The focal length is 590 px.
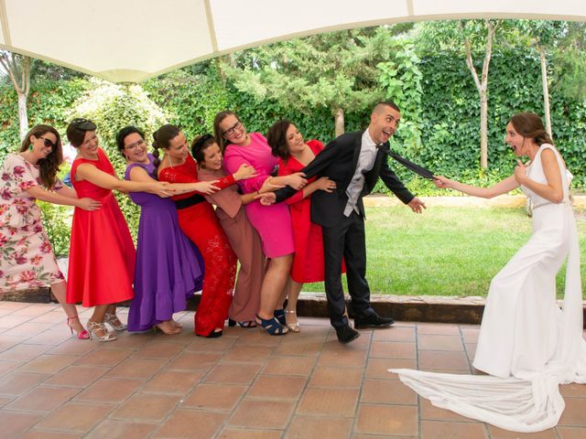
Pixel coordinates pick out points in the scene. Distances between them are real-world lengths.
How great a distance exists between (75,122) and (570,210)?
11.3 ft

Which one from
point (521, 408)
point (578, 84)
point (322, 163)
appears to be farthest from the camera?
point (578, 84)

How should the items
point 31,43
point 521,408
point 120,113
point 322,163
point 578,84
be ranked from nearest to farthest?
point 521,408 < point 322,163 < point 31,43 < point 120,113 < point 578,84

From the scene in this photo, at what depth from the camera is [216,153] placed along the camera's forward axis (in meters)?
4.40

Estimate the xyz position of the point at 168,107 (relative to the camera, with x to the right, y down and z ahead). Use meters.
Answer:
(-2.63, -2.36, 12.48)

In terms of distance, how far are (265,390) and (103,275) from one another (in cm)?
168

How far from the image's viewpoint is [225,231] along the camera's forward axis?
4.61m

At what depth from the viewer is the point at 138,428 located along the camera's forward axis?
313 centimetres

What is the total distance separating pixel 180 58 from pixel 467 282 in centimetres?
345

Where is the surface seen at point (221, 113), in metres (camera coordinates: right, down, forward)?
(-0.54, -0.79, 4.43)

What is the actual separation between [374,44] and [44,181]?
26.5 feet

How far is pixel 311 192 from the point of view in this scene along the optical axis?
4.30 meters

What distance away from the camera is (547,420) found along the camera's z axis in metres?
3.01

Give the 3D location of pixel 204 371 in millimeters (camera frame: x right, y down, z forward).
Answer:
(-578, 997, 3889)

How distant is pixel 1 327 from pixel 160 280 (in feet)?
5.24

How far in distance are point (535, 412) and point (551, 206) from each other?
1.27m

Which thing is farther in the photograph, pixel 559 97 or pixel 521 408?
pixel 559 97

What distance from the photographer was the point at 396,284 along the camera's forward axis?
575 cm

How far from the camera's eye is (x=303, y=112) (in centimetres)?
1173

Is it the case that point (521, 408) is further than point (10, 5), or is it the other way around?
point (10, 5)

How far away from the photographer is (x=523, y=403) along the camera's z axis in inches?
127

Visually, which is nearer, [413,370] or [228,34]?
[413,370]

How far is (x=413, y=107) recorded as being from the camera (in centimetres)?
1105
